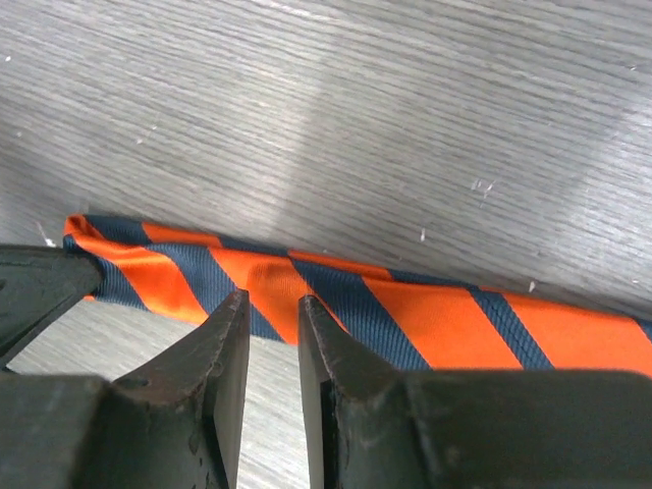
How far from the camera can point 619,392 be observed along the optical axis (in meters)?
0.036

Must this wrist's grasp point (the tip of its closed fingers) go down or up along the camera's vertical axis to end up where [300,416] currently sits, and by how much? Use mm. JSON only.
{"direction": "down", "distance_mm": 52}

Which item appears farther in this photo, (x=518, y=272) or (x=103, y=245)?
(x=103, y=245)

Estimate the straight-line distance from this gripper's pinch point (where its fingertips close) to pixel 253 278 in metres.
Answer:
0.013

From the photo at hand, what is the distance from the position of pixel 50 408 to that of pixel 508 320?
12.9 centimetres

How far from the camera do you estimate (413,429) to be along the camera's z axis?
36 mm

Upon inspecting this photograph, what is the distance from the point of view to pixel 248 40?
0.135 m

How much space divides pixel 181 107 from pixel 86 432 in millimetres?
138

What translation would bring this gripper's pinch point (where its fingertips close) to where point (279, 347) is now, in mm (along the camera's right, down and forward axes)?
(0, 21, 27)

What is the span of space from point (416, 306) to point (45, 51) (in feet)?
0.544

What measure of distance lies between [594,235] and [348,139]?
0.073 metres

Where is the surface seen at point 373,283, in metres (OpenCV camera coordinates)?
(0.015, 0.013, 0.145)

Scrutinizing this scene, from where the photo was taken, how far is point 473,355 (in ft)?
0.459

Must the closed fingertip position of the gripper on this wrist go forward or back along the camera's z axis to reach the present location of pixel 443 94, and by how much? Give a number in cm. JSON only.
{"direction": "back", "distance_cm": 2.2}

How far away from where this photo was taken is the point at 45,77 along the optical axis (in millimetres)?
162

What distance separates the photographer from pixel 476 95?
0.124 meters

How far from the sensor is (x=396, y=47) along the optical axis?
0.409ft

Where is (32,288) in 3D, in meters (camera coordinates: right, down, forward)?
(-0.110, 0.017, 0.154)

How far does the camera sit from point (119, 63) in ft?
0.495

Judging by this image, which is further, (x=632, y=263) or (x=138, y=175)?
(x=138, y=175)

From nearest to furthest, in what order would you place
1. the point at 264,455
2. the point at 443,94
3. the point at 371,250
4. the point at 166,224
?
the point at 443,94, the point at 371,250, the point at 166,224, the point at 264,455

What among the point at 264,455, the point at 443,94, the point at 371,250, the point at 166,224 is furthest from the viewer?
the point at 264,455

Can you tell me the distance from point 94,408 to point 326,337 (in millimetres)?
70

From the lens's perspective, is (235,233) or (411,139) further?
(235,233)

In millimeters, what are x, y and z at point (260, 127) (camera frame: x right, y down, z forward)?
(-22, -38, 144)

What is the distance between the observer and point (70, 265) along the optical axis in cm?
16.3

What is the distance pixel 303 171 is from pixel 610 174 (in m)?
0.085
